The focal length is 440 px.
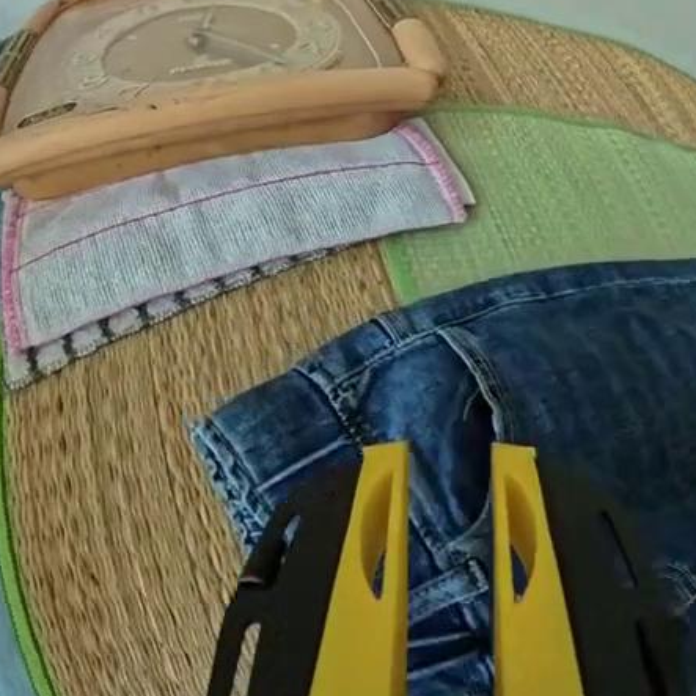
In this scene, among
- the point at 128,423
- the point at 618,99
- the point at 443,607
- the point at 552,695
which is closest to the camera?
the point at 552,695

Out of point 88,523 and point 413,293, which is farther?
point 413,293

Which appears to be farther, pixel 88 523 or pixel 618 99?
pixel 618 99

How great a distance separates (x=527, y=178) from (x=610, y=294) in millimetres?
160

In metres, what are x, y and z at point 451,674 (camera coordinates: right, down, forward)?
(0.050, 0.176, 0.191)

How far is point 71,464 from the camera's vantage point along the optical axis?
261mm

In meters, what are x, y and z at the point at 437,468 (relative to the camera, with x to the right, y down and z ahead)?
(0.052, 0.070, 0.249)

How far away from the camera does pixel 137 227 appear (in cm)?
32.2

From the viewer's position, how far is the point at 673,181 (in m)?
0.52

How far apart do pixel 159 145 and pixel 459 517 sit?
0.35 meters

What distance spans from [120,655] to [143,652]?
0.053ft

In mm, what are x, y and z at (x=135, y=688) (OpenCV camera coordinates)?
(-142, 188, 200)

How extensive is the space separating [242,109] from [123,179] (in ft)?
0.40

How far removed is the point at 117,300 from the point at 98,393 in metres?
0.06

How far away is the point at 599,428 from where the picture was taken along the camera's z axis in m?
0.30

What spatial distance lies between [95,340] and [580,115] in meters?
0.63

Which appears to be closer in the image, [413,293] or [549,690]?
[549,690]

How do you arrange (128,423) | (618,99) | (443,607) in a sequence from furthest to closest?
(618,99) → (128,423) → (443,607)

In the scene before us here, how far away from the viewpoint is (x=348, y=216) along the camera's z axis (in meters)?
0.35

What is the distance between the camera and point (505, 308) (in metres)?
0.34

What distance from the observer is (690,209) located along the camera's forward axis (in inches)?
19.51

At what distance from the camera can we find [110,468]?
0.26 m

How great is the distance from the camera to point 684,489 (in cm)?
28.2
